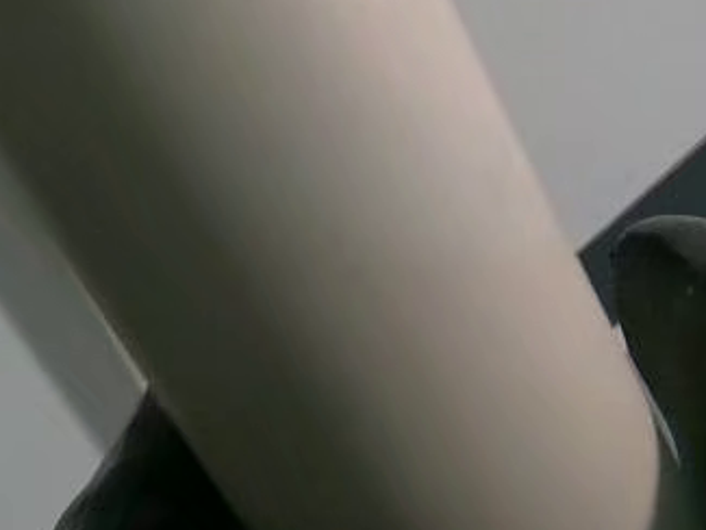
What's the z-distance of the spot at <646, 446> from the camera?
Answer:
66 millimetres
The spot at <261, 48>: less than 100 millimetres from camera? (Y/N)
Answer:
Y
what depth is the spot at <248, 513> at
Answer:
65 millimetres
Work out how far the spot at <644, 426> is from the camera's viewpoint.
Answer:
67 millimetres
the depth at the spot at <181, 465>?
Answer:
66 millimetres
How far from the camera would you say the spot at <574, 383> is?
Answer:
62 millimetres
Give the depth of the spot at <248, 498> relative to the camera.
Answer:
64 millimetres
